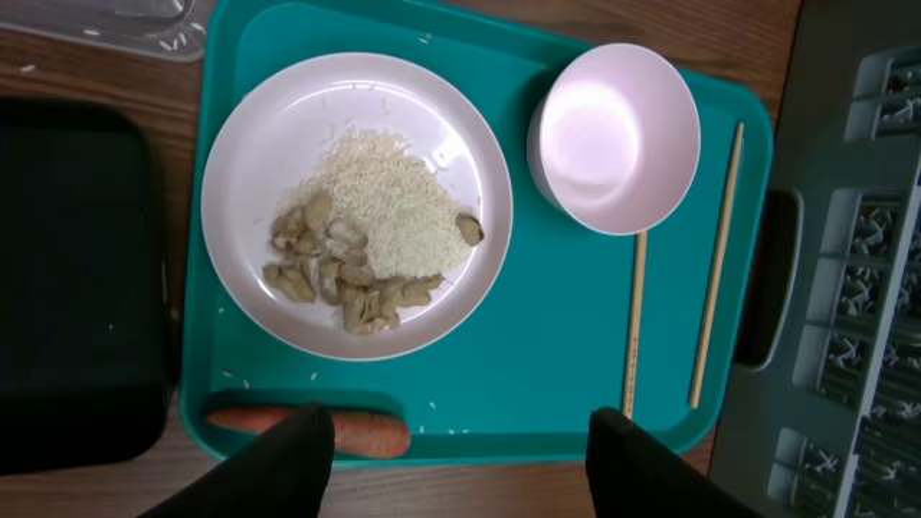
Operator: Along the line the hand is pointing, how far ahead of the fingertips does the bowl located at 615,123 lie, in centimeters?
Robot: 27.8
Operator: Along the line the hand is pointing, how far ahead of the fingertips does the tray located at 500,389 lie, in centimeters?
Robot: 20.0
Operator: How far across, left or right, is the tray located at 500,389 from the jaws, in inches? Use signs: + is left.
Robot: -1.1
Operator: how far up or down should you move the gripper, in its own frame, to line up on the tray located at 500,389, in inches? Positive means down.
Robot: 6.6
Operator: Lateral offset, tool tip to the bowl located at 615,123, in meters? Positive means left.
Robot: -0.112
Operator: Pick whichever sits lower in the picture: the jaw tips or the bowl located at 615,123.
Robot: the jaw tips
